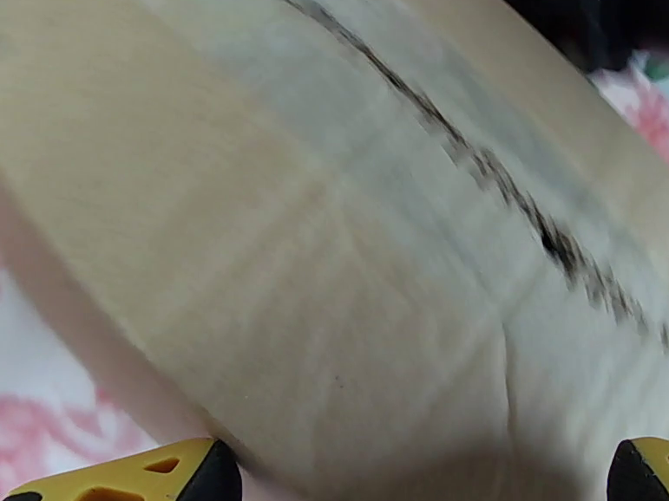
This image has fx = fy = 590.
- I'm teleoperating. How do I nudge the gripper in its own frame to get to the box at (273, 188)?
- left 1.8 centimeters / up 3.9 centimeters / forward 2.4 centimeters
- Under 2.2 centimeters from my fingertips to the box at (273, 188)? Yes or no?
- no
